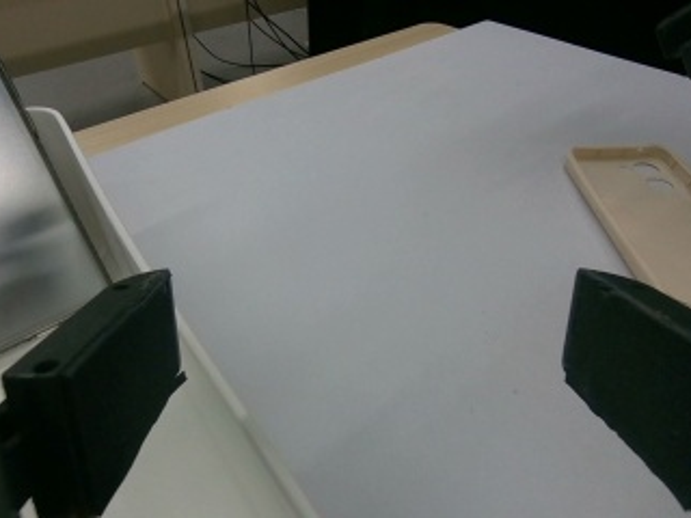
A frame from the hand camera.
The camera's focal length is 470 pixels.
How far into the scene is the point at [409, 484], counting from the camera? 19.8 cm
please estimate depth for the beige case at pixel [683, 232] 31.6 cm
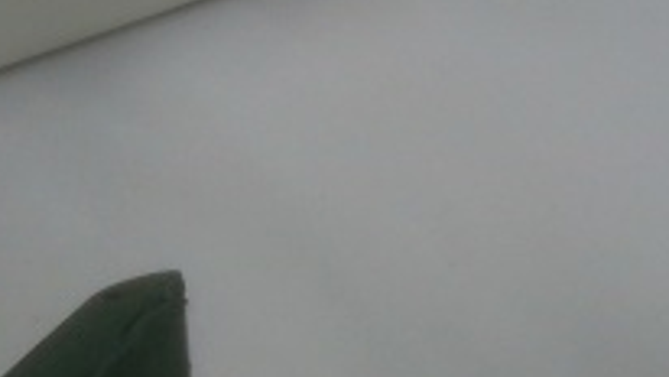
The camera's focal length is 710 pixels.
How far into the scene is the point at [586, 326], counting from the camera? 22.2 cm
please estimate depth for the point at [21, 186] 27.1 cm
